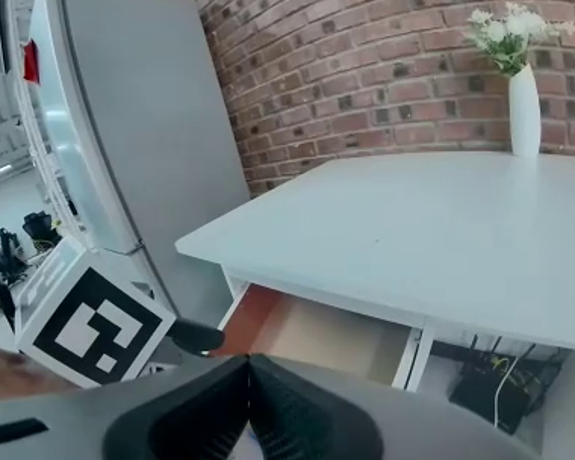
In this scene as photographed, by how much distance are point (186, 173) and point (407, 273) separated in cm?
70.2

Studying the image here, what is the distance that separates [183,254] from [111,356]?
633 millimetres

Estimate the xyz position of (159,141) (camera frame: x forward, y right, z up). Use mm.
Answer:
(598, -372, 272)

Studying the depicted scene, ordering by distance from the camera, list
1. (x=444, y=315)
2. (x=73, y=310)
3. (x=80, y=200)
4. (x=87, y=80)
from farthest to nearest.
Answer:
1. (x=80, y=200)
2. (x=87, y=80)
3. (x=444, y=315)
4. (x=73, y=310)

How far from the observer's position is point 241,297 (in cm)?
39.6

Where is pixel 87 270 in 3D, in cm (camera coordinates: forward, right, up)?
(9.8, -11.2, -2.1)

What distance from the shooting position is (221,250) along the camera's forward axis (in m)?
0.270

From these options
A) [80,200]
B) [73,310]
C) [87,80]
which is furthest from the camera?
[80,200]

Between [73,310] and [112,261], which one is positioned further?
[112,261]

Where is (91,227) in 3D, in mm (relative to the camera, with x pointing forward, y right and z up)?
(670, -723, 20)

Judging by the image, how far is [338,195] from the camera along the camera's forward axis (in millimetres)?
379

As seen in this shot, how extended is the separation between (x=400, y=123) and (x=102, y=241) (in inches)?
40.32

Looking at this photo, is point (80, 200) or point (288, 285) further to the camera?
point (80, 200)

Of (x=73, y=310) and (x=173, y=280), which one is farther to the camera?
(x=173, y=280)

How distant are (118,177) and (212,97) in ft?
1.530

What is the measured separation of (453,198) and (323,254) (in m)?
0.207

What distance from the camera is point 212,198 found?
0.783 m

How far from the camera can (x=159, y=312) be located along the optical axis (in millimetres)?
126

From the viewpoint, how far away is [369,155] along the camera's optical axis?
694 millimetres

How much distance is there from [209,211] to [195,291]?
28.8 cm

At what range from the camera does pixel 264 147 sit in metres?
0.887

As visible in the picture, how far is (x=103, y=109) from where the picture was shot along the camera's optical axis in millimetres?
448

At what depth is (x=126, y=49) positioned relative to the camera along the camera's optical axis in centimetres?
47.0
